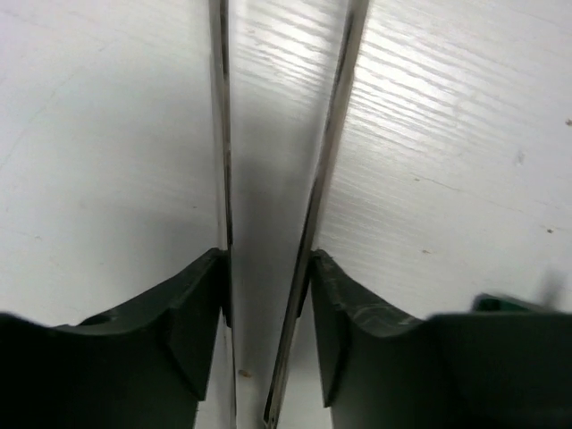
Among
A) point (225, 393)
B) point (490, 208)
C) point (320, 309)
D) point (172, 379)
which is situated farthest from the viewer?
point (225, 393)

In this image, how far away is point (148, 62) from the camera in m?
0.128

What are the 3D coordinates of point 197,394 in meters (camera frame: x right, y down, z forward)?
(-0.025, 0.054, 0.106)

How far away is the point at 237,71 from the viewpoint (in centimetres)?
12.9

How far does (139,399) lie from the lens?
67 mm

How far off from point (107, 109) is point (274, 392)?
0.482 feet

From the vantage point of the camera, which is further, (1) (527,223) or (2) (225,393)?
(2) (225,393)

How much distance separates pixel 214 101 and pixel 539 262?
0.499 feet

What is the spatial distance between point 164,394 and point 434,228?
4.70 inches

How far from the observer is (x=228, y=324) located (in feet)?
0.522

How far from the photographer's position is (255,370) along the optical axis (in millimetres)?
168

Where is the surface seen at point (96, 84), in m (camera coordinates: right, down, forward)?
(-0.068, -0.050, 0.130)

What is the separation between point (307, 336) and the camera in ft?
0.532

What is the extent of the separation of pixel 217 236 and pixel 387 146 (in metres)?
0.078

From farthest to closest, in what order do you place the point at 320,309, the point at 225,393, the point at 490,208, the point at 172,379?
the point at 225,393 > the point at 490,208 > the point at 320,309 > the point at 172,379

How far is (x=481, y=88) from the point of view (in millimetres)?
130

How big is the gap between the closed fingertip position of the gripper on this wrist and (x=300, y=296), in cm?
2.4

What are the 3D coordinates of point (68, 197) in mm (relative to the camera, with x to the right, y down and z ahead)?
(-87, -9, 143)

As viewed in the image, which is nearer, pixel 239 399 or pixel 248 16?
pixel 248 16

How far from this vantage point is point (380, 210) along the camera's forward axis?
0.473 feet

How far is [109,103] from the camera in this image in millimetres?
132

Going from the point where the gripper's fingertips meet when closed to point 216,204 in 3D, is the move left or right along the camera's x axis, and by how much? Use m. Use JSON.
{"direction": "left", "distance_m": 0.020}

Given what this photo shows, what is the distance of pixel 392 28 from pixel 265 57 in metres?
0.046

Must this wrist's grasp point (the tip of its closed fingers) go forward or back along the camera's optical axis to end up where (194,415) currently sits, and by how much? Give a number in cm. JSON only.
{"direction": "back", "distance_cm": 4.7}

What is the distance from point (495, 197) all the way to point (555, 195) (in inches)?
0.96

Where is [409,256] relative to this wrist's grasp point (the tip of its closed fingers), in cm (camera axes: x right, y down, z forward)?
(6.1, 0.0, 0.1)

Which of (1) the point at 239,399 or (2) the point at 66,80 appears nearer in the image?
(2) the point at 66,80
